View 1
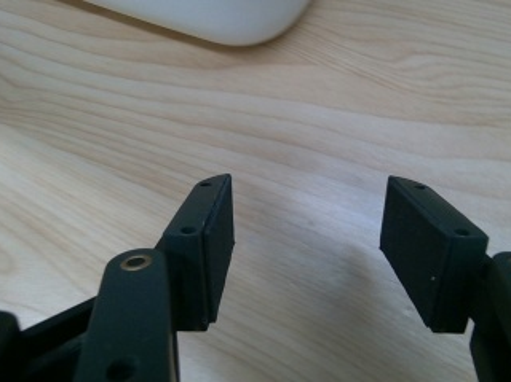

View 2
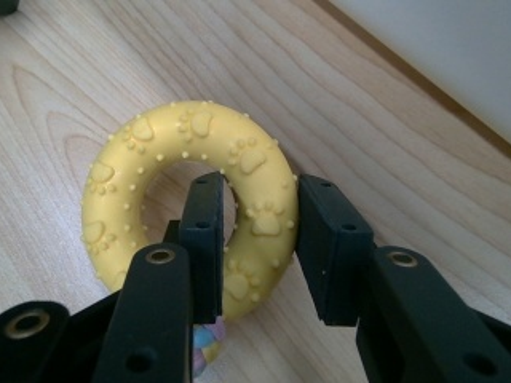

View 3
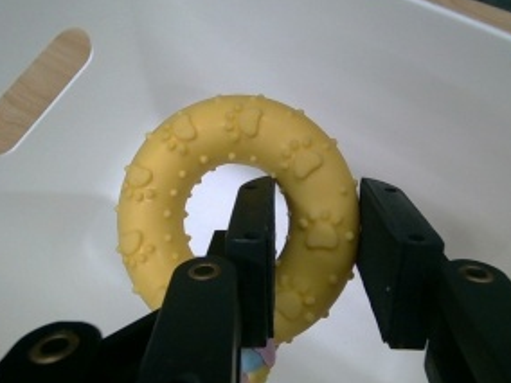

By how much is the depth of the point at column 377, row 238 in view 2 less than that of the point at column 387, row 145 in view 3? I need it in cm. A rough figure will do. 10 cm
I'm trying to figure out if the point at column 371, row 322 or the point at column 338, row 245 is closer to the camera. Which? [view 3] the point at column 338, row 245
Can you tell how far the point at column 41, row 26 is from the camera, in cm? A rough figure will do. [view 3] 20 cm
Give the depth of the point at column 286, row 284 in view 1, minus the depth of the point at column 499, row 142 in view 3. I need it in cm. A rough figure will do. -4 cm
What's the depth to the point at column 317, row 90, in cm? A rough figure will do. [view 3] 22 cm
